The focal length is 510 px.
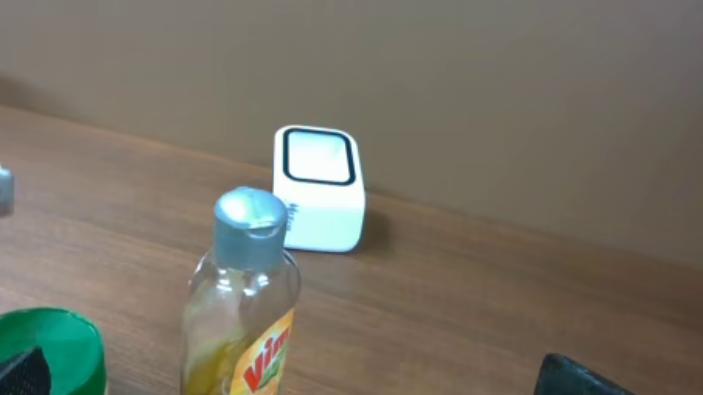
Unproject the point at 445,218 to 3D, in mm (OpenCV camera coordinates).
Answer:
(108, 24, 610)

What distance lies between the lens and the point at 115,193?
1.716 ft

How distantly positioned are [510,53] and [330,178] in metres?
0.234

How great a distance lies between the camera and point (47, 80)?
671 millimetres

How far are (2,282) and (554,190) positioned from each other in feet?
1.837

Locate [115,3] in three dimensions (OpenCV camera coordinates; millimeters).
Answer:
(-299, -246, 606)

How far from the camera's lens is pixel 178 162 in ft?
2.037

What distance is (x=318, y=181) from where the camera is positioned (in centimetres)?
49.1

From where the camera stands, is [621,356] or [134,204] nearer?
[621,356]

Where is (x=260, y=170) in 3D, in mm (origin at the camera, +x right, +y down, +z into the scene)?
(-119, -35, 644)

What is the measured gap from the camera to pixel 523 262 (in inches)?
21.71

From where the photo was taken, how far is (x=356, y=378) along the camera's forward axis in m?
0.355

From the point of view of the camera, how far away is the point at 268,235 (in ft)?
0.654

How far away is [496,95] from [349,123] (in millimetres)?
168

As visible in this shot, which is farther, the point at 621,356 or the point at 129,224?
the point at 129,224

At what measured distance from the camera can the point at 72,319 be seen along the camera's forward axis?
0.755 ft

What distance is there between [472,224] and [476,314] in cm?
17.6

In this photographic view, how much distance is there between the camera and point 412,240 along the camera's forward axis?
55.0 cm

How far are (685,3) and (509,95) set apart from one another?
0.168 m

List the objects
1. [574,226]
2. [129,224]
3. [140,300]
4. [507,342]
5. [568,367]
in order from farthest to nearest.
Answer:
[574,226] > [129,224] > [507,342] > [140,300] > [568,367]

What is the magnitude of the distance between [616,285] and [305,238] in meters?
0.321

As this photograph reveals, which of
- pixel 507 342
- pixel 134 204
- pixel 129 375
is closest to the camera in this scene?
pixel 129 375

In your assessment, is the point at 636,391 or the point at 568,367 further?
the point at 636,391
